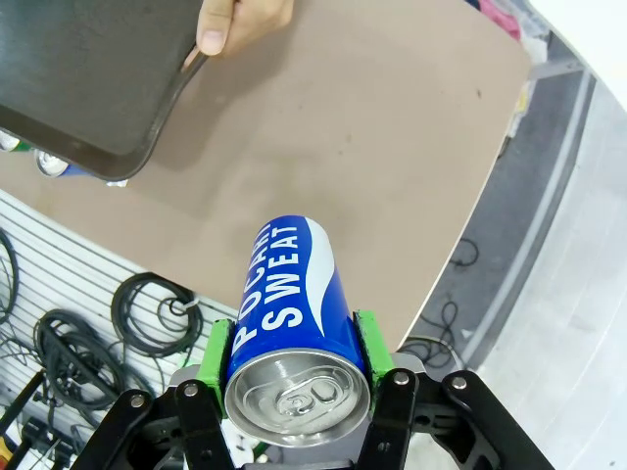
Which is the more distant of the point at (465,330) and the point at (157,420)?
the point at (465,330)

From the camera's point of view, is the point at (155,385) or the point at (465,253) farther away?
the point at (465,253)

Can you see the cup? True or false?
false

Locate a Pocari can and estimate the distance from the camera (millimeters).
(291,305), 124 mm

